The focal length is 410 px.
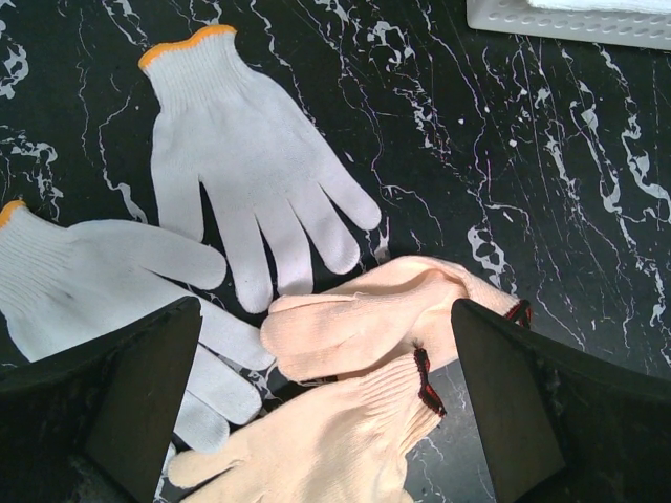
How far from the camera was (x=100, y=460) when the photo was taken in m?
0.085

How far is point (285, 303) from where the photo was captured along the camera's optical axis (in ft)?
0.935

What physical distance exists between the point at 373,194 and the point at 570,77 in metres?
0.216

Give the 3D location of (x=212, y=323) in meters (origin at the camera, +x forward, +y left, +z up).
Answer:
(0.294, 0.082, -0.049)

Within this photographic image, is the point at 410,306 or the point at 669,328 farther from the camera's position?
the point at 669,328

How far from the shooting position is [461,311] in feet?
0.459

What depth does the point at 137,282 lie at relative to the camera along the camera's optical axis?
28.9cm

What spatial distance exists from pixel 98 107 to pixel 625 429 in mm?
358

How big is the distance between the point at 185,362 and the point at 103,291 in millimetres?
186

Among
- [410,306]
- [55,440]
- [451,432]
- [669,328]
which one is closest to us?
[55,440]

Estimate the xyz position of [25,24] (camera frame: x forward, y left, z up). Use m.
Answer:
(0.309, 0.229, 0.175)

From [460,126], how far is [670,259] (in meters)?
0.219

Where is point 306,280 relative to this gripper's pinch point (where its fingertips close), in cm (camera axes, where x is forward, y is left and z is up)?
(15.7, 1.5, 0.0)

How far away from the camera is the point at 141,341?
0.103 metres

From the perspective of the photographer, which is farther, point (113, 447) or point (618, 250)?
point (618, 250)

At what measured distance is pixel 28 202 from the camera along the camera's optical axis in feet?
0.964

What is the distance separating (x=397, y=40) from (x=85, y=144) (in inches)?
10.38

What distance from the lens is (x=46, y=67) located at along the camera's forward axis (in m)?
0.307

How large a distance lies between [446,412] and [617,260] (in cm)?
20.2

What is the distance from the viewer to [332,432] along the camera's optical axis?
11.31 inches

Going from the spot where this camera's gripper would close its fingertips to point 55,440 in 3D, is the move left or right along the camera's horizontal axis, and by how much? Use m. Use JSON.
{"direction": "left", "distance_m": 0.047}

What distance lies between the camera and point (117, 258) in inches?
11.34

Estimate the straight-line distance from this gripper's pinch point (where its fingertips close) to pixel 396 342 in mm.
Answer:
157

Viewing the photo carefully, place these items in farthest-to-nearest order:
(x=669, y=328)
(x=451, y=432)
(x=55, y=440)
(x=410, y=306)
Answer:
(x=669, y=328)
(x=451, y=432)
(x=410, y=306)
(x=55, y=440)

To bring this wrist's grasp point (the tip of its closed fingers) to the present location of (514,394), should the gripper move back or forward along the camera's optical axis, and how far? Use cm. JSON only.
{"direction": "back", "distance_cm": 5.0}

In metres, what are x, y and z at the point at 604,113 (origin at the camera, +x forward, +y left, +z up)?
(0.364, -0.248, 0.127)

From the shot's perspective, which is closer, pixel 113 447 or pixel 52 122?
pixel 113 447
